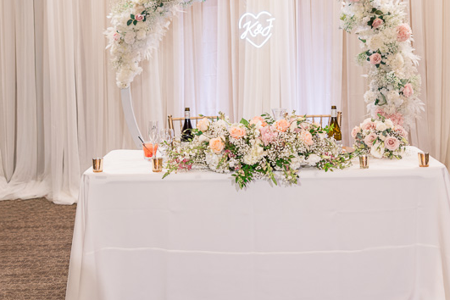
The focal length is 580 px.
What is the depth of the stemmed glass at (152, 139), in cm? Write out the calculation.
Edge pixels: (157, 121), (146, 156)
Physical size ≈ 20.1 cm
Size in the image = √((157 - 146)² + (156 - 121)²) = 37 px
Distance = focal length · physical size / size in the image = 580 · 20.1 / 37 = 315.1 cm
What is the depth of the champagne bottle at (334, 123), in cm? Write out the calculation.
Edge pixels: (331, 105), (338, 141)
Physical size ≈ 20.0 cm
Size in the image = √((338 - 331)² + (141 - 105)²) = 37 px
Distance = focal length · physical size / size in the image = 580 · 20.0 / 37 = 313.5 cm
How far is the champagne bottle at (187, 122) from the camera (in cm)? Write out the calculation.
Edge pixels: (187, 107), (187, 141)
Physical size ≈ 18.4 cm
Size in the image = 141 - 107 = 34 px
Distance = focal length · physical size / size in the image = 580 · 18.4 / 34 = 313.9 cm
